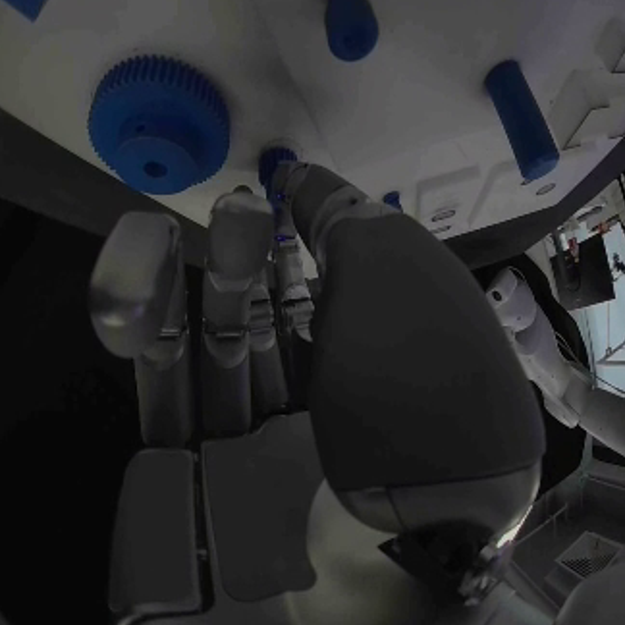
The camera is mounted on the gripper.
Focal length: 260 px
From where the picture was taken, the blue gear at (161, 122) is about 2.8 inches away.
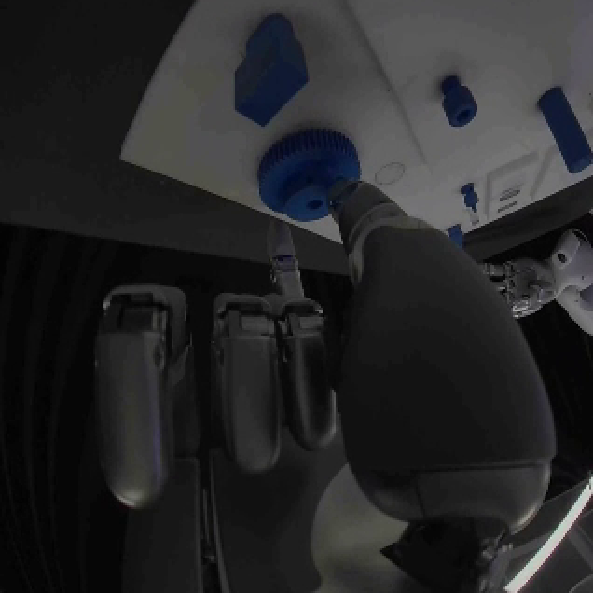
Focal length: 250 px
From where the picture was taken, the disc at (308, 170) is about 4.6 inches away.
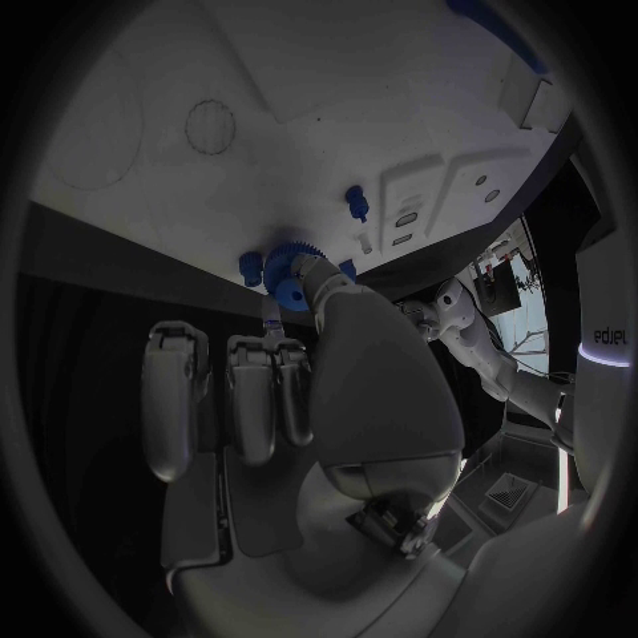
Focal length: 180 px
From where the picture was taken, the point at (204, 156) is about 2.5 inches away.
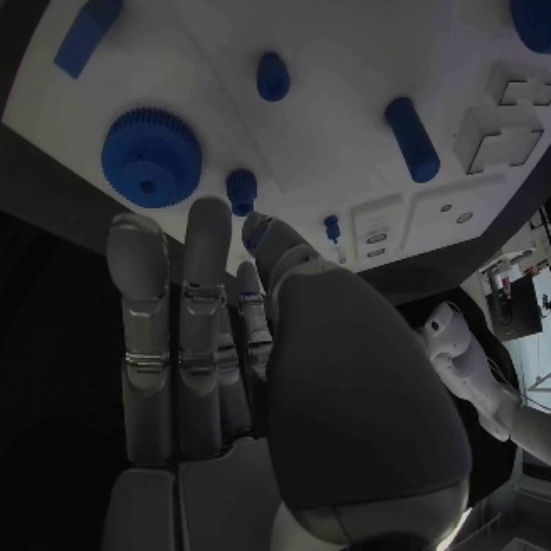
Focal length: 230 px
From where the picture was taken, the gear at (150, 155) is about 4.1 inches away.
